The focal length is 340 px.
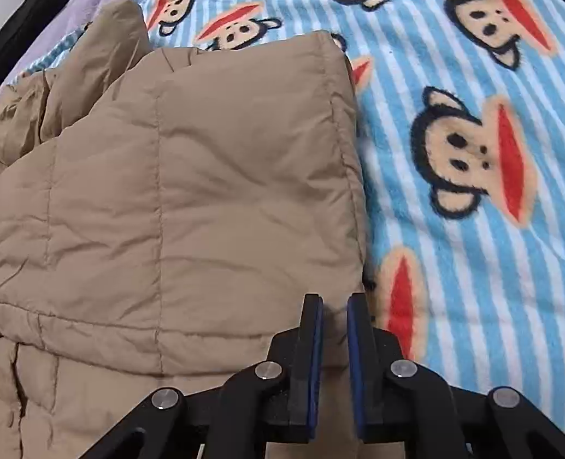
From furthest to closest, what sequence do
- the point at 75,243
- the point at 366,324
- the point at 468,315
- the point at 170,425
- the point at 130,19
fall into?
1. the point at 130,19
2. the point at 75,243
3. the point at 468,315
4. the point at 366,324
5. the point at 170,425

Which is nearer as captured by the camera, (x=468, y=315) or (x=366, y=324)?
(x=366, y=324)

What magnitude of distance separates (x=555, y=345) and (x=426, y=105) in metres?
0.147

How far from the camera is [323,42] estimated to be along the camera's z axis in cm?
16.1

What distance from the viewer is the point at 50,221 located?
0.183 metres

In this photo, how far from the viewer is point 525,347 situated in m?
0.117

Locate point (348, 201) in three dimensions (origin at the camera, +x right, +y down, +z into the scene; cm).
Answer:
(2.8, -1.2, 13.9)

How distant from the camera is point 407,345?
5.58 inches

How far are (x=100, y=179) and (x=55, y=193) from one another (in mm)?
49

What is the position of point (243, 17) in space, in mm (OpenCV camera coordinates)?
(-43, -194, 264)

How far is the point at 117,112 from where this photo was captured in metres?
0.192

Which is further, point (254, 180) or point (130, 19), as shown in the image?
point (130, 19)

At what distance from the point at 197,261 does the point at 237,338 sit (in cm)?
3.8

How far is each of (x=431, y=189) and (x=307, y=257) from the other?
0.241ft

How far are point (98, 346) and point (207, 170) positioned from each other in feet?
0.356

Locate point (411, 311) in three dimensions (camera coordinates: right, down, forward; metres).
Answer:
(0.059, 0.039, 0.145)

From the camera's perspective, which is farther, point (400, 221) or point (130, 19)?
point (130, 19)

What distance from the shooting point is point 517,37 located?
148 millimetres

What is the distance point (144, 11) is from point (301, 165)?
13.43 inches

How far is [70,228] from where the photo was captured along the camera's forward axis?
6.84 inches

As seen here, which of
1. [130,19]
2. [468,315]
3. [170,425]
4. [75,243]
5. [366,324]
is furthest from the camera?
[130,19]

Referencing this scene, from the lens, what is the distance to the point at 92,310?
153 millimetres

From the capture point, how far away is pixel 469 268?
0.138 metres
